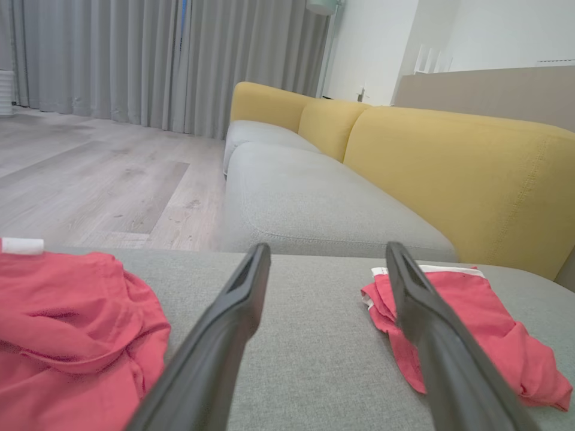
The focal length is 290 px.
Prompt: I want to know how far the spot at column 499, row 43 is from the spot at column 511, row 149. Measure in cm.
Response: 110.5 cm

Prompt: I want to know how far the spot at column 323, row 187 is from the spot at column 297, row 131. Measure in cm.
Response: 199.6 cm

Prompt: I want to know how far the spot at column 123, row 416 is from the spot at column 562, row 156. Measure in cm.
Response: 87.5 cm

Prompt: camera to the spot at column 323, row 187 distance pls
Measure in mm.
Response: 845 mm

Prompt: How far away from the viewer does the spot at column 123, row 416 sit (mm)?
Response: 157 mm

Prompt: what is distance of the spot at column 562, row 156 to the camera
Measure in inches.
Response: 23.3 in

